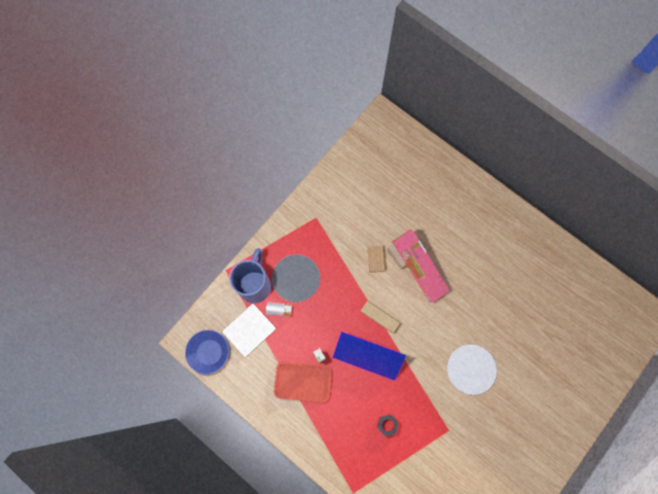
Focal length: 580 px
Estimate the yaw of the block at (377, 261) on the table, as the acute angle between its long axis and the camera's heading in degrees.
4 deg
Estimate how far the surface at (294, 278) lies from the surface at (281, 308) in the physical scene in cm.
7 cm
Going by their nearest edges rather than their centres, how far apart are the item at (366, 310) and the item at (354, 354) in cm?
4 cm
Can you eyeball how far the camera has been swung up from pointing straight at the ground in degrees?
14 deg
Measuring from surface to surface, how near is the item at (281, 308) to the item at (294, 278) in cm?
1 cm
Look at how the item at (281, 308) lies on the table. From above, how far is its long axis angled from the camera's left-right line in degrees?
7 deg
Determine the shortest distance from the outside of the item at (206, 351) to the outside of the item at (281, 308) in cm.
10 cm
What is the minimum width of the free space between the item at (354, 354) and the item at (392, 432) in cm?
6 cm
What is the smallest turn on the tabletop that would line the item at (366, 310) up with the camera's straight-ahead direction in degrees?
56 deg
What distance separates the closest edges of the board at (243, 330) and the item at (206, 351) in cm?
1 cm
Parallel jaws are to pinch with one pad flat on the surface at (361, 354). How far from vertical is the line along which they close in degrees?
47 deg
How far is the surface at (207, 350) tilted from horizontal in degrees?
0 deg
